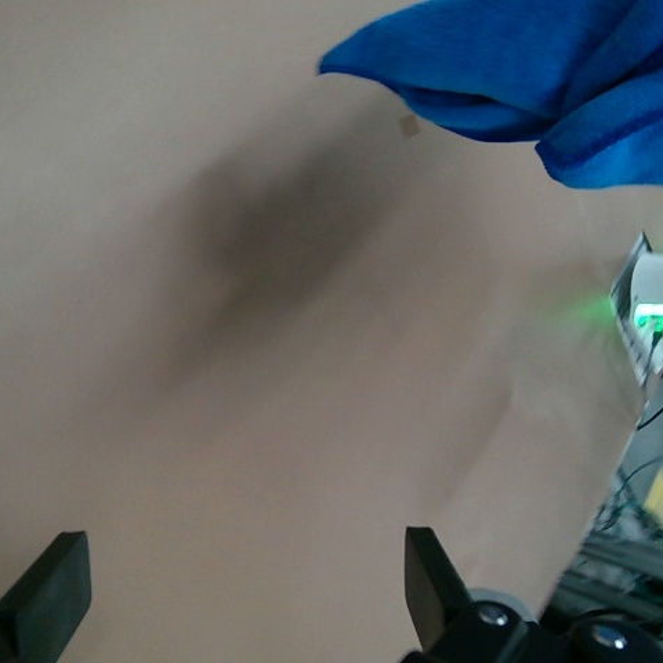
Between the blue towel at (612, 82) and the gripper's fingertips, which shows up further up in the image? The blue towel at (612, 82) is further up in the image.
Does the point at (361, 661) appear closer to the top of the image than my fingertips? No.
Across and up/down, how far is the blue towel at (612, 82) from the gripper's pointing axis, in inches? Shift 6.9 inches right and 7.1 inches up.
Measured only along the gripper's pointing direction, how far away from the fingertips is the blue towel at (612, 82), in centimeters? About 11.6 centimeters, forward only.
